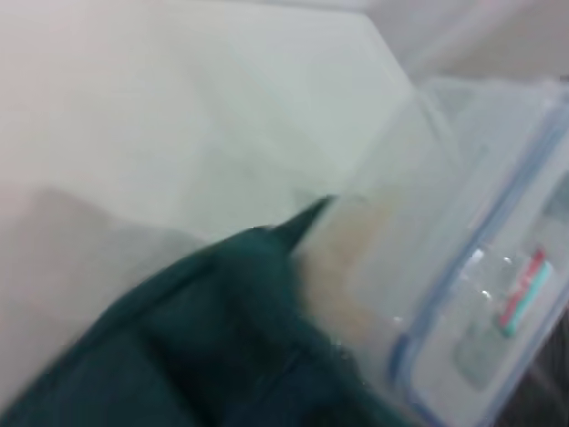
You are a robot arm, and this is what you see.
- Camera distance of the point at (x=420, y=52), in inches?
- 42 in
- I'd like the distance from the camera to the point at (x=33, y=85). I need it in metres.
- 0.36 m
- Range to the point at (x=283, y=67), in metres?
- 0.59 m
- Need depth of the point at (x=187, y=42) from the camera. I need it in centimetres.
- 49 cm
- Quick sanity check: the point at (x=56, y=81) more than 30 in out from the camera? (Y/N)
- N
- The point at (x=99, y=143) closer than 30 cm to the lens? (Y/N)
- N
